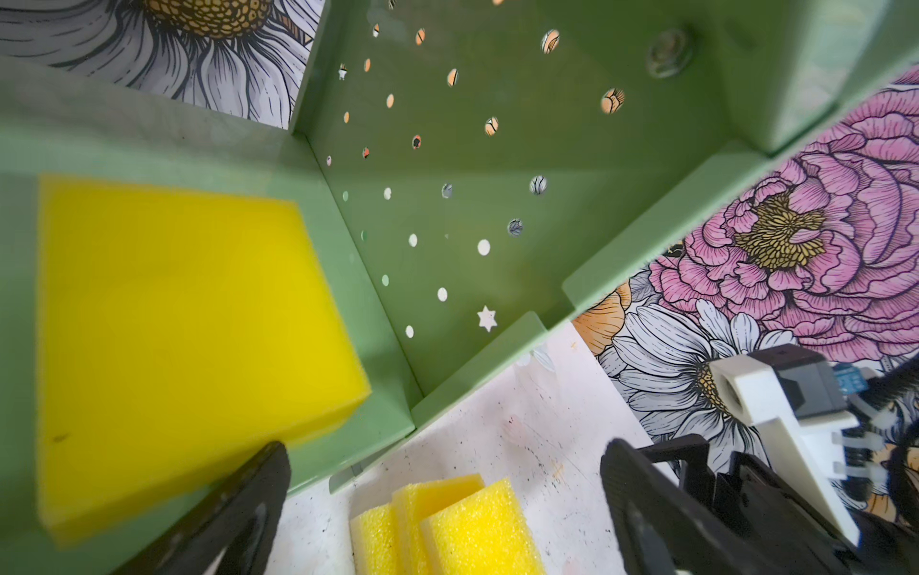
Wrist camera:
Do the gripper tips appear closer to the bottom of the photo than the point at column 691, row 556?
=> nope
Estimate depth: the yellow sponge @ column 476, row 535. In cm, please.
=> 19.3
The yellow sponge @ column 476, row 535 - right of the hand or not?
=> yep
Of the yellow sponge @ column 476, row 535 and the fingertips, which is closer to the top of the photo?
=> the fingertips
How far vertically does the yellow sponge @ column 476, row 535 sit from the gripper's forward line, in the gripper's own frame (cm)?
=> 12.8 down
